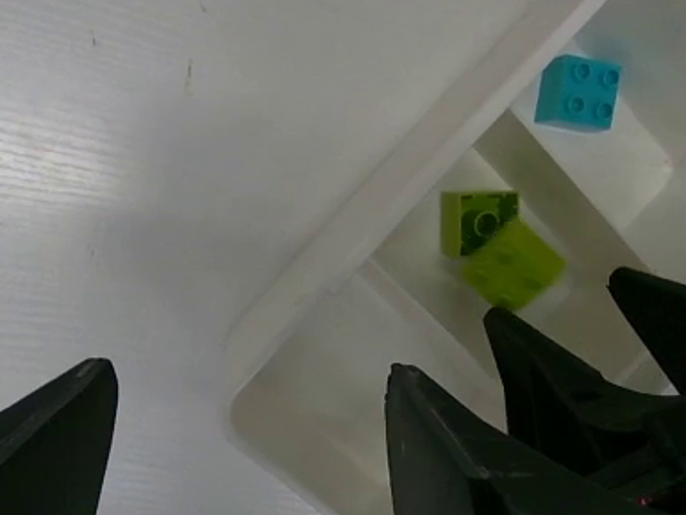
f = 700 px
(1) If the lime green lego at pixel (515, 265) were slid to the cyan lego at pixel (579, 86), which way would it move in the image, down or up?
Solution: Up.
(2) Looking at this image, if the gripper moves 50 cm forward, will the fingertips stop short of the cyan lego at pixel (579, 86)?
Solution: No.
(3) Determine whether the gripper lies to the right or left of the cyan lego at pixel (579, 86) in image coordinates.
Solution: Left.
